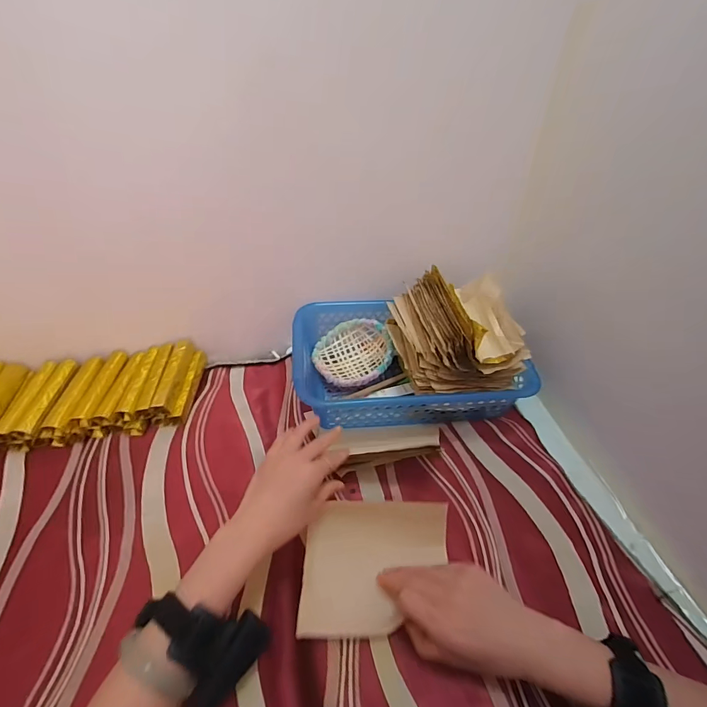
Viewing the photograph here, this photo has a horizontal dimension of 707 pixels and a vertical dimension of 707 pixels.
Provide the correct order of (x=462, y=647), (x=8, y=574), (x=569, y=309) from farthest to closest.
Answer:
(x=569, y=309)
(x=8, y=574)
(x=462, y=647)

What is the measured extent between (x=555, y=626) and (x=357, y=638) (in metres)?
0.172

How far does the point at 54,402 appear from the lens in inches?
20.67

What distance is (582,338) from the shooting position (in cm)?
52.1

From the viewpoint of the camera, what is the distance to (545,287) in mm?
592

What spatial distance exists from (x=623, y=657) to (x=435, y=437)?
265 mm

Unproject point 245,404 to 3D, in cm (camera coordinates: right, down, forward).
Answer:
(-16.5, 7.8, 57.6)

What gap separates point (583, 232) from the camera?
50.0cm

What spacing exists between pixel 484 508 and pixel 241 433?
0.334 metres

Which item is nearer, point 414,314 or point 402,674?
point 402,674

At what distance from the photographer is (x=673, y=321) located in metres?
0.341

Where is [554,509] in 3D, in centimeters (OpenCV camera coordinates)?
(24.1, 18.7, 45.2)

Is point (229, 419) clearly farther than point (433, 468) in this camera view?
Yes

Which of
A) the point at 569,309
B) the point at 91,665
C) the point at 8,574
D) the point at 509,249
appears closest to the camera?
the point at 91,665

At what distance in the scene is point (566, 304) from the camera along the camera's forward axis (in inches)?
21.57

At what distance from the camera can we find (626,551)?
416 millimetres

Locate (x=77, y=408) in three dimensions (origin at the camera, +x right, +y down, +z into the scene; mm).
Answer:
(-376, 74, 514)

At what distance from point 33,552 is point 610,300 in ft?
2.345

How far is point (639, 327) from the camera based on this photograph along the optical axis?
40.3cm

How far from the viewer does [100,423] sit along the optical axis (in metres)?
0.518

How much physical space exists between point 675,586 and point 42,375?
0.839 meters

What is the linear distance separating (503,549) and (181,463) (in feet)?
1.334

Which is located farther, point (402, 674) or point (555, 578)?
point (555, 578)
